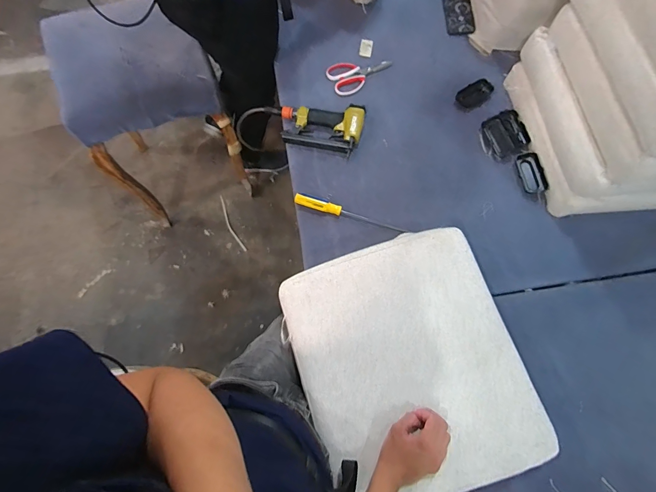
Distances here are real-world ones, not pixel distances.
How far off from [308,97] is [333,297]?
600 millimetres

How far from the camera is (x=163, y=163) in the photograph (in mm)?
1843

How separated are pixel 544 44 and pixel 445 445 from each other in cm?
96.8

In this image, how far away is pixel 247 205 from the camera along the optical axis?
1.800 m

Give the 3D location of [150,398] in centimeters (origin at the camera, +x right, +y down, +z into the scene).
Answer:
(-16.6, 14.2, 31.7)

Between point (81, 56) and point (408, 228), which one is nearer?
point (408, 228)

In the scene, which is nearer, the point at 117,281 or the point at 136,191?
the point at 136,191

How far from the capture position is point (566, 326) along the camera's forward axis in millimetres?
790

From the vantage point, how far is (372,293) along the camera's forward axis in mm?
698

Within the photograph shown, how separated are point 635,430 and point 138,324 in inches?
68.97

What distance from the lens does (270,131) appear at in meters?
1.395

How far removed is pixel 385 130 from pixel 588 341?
0.722 m

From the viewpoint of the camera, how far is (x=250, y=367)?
658 mm

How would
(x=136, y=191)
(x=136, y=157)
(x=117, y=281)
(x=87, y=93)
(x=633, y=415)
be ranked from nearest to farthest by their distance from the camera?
(x=633, y=415) < (x=87, y=93) < (x=136, y=191) < (x=117, y=281) < (x=136, y=157)

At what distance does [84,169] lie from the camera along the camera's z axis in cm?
180.0

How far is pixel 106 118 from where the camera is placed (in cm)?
104.5

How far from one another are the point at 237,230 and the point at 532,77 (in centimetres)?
140.8

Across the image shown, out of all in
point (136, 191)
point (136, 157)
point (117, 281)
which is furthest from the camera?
point (136, 157)

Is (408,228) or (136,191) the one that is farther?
(136,191)

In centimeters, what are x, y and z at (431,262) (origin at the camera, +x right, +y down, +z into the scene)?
(21.8, 3.4, 71.4)

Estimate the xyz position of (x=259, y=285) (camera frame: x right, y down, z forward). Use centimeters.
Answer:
(-30.9, 17.6, 152.5)

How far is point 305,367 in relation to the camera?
66.1 centimetres

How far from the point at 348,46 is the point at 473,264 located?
0.764 metres
